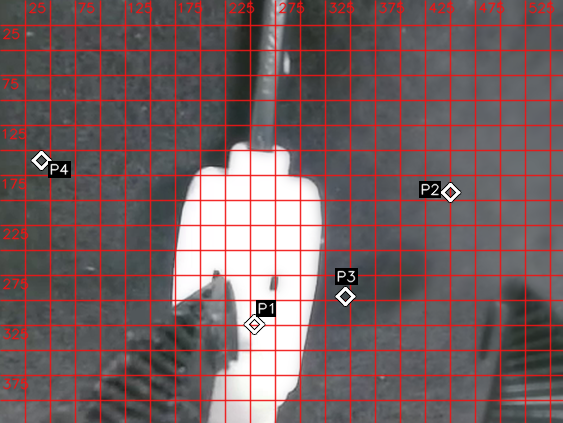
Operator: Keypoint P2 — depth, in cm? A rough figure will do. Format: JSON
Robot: {"value_cm": 13}
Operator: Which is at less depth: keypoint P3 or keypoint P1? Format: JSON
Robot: {"value": "keypoint P1"}
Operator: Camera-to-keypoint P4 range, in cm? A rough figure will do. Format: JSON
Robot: {"value_cm": 13}
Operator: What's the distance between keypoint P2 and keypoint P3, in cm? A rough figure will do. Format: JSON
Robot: {"value_cm": 4}
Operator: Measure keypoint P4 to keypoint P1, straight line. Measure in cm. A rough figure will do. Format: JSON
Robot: {"value_cm": 6}
